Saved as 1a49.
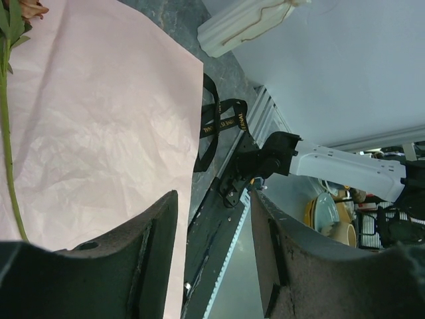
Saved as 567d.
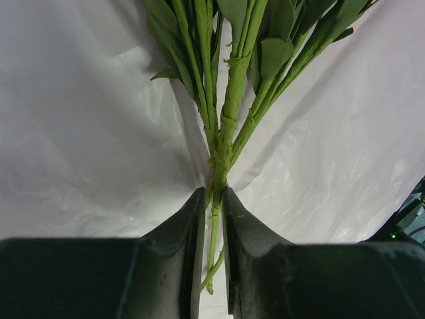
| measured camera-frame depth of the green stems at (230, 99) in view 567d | 4.5 in |
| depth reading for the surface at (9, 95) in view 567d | 3.4 in |
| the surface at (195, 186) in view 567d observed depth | 6.1 in |
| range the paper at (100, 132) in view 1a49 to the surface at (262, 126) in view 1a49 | 19.0 in |
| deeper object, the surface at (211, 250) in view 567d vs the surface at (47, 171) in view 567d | the surface at (211, 250) in view 567d |
